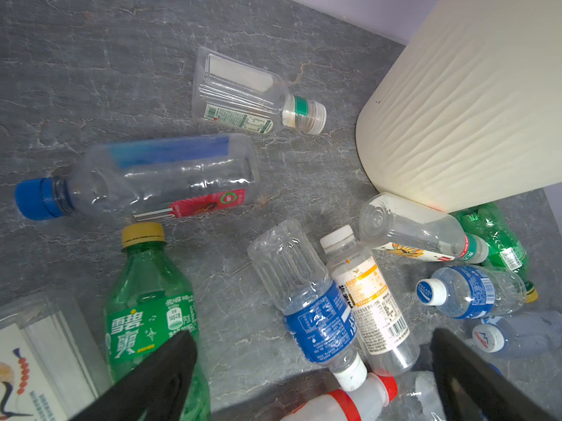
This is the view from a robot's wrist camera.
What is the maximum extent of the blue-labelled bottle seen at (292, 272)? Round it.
16 cm
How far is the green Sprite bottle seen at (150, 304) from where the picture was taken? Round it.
17 cm
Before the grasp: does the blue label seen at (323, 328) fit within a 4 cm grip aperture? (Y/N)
N
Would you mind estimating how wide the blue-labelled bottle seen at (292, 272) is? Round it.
6 cm
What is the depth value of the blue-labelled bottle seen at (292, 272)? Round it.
22 cm
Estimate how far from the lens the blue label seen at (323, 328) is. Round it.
21 cm
